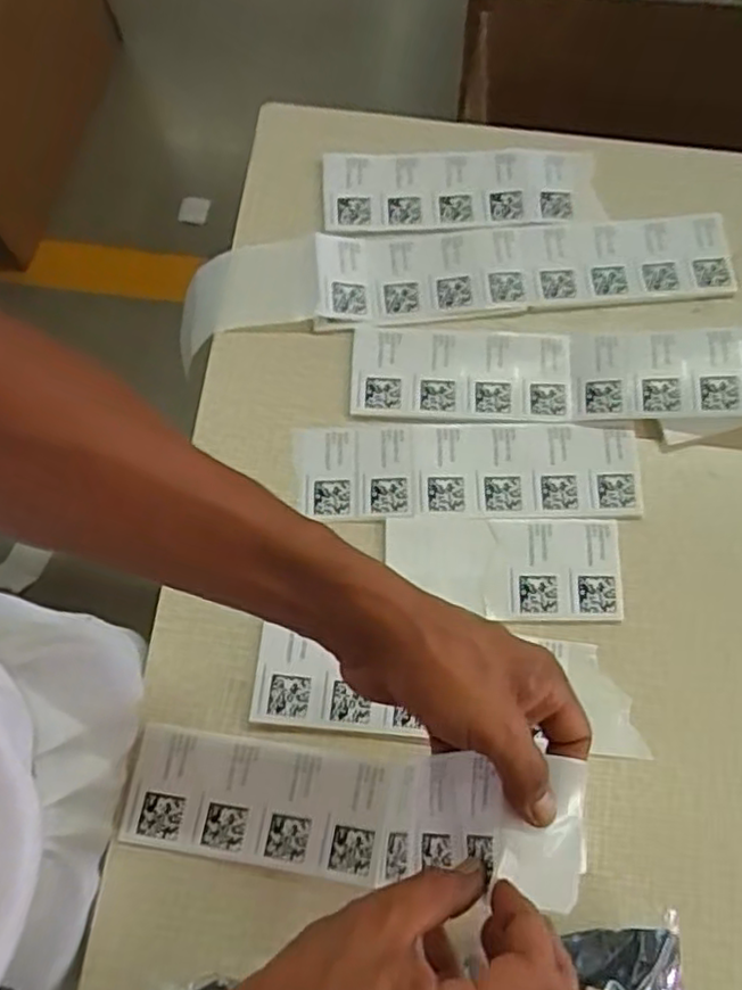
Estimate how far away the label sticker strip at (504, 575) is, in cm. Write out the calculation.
Edge pixels: (384, 562), (620, 569)
Actual span ≈ 15.2 cm
Apparent span = sqrt((620 - 384)^2 + (569 - 562)^2) = 236 px
Focal length ≈ 740 px
Distance = focal length * actual span / apparent span = 740 * 15.2 / 236 = 47.7 cm
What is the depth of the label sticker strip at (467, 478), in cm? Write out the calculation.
Edge pixels: (295, 476), (640, 472)
Actual span ≈ 22.9 cm
Apparent span = sqrt((640 - 295)^2 + (476 - 472)^2) = 345 px
Distance = focal length * actual span / apparent span = 740 * 22.9 / 345 = 49.1 cm
